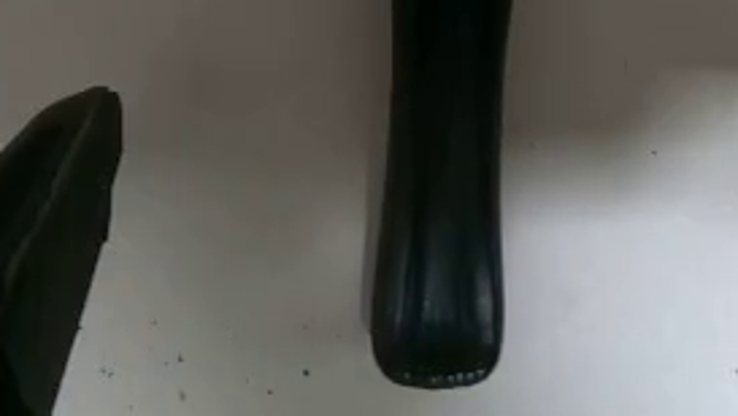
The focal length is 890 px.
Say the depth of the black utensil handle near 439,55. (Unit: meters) 0.118 m
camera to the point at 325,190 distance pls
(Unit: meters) 0.142 m
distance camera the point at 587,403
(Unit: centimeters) 15.9 cm
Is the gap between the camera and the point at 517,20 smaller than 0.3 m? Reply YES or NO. YES
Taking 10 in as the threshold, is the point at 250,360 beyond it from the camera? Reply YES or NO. NO
